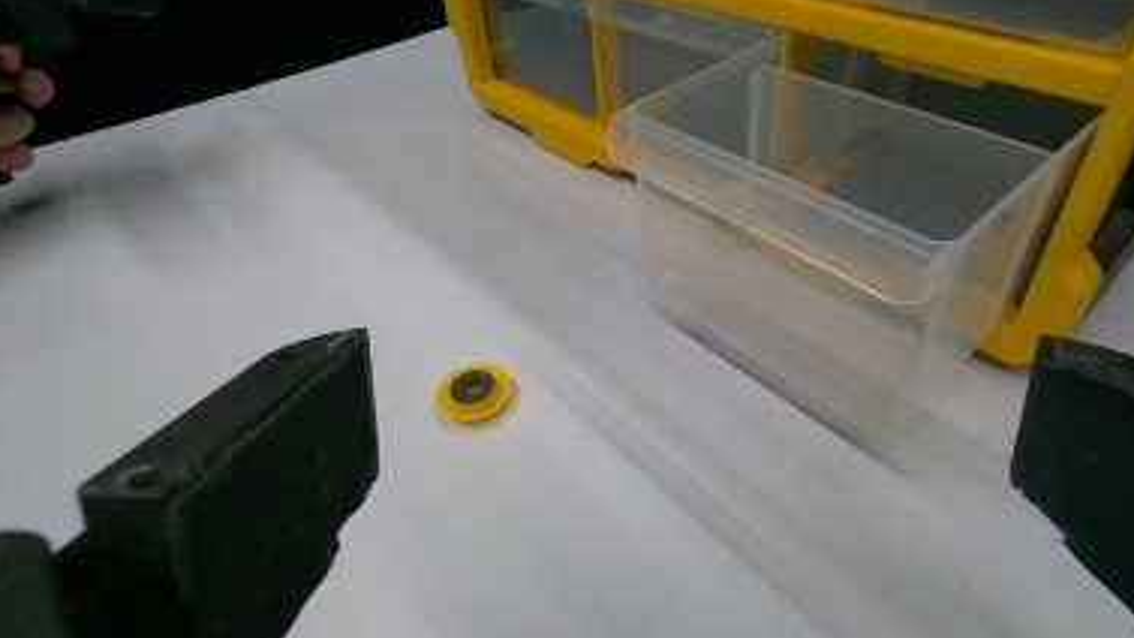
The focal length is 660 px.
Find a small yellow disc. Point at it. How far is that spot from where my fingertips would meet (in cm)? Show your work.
Where the fingertips would meet: at (679, 338), depth ~ 11.2 cm
Small yellow disc: at (476, 389), depth ~ 26.4 cm
Forward = object depth - fingertip depth = 26.4 - 11.2 = 15.2 cm
Right of the fingertips ~ -7.0 cm
Down from the fingertips ~ 2.9 cm
Distance = sqrt(forward**2 + right**2 + down**2) = sqrt(15.2**2 + (-7.0)**2 + 2.9**2) = 17.0 cm
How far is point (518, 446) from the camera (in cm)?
24.4
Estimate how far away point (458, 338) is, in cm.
29.0
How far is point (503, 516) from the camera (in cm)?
22.1
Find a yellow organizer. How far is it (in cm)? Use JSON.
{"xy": [1123, 55], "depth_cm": 19.0}
